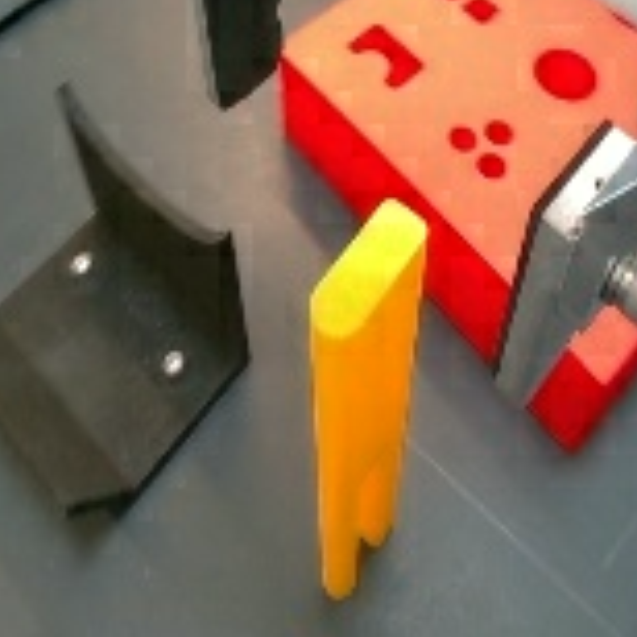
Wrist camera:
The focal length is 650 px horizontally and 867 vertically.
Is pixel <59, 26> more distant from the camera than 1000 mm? No
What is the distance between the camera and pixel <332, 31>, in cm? 38.0 cm
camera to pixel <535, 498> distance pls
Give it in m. 0.300 m
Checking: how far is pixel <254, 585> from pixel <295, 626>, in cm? 2.3 cm
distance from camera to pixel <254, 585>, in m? 0.286 m
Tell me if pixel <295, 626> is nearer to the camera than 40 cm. Yes
